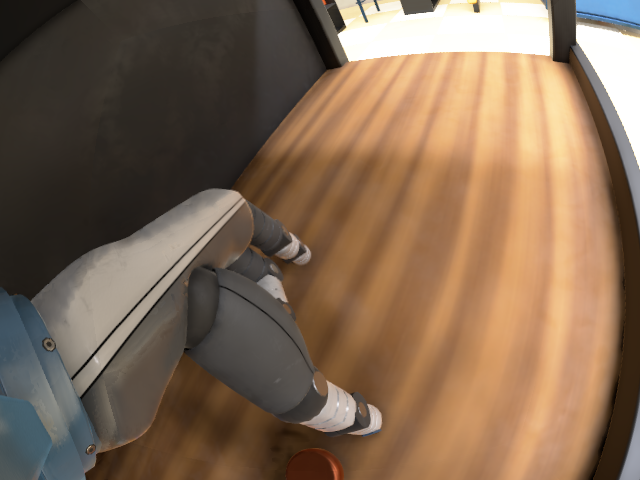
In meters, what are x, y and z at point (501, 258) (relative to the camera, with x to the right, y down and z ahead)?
(0.148, 0.015, 0.209)

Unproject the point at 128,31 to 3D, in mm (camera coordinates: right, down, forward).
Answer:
(-229, -249, 237)

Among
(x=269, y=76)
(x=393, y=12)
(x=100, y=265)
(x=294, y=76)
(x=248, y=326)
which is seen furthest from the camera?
(x=393, y=12)

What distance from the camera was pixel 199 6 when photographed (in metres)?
0.300

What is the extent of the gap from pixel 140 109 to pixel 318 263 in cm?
27.9

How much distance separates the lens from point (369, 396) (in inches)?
7.61

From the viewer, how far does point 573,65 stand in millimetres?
276

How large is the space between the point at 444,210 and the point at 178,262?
235mm

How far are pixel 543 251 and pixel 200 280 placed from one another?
0.806ft

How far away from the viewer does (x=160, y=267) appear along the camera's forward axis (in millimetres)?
85

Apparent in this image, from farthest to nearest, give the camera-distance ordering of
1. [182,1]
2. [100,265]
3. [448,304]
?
[182,1] → [448,304] → [100,265]

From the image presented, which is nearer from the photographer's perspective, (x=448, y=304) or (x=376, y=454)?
(x=376, y=454)

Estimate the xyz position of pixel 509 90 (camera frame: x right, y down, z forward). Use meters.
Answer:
(0.264, -0.208, 0.314)

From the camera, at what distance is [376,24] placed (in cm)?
341.5

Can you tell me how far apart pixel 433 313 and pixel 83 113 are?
39.6 centimetres

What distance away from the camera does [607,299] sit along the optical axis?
0.147 meters

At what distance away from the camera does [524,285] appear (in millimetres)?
188

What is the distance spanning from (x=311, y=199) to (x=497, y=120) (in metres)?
0.250

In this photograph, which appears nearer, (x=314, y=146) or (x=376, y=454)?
(x=376, y=454)

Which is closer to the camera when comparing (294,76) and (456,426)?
(456,426)

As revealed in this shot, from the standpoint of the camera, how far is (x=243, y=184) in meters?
0.419

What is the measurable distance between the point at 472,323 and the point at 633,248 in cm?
15.2

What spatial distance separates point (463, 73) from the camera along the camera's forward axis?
375mm
